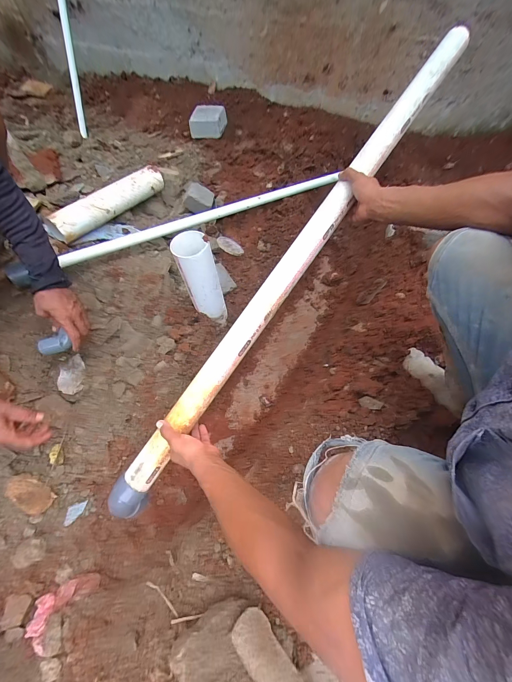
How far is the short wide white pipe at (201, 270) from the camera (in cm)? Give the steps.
Edge pixels: (183, 231), (221, 321)
Actual size ≈ 25.8 cm
Size in pixels = √((221 - 183)² + (321 - 231)²) = 98 px
Focal length ≈ 280 px
Depth = focal length × actual size / size in pixels = 280 × 25.8 / 98 = 73.7 cm
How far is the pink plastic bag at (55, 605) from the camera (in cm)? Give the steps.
Edge pixels: (97, 573), (36, 655)
Actual size ≈ 22.1 cm
Size in pixels = √((97 - 36)² + (655 - 573)²) = 102 px
Depth = focal length × actual size / size in pixels = 280 × 22.1 / 102 = 60.7 cm
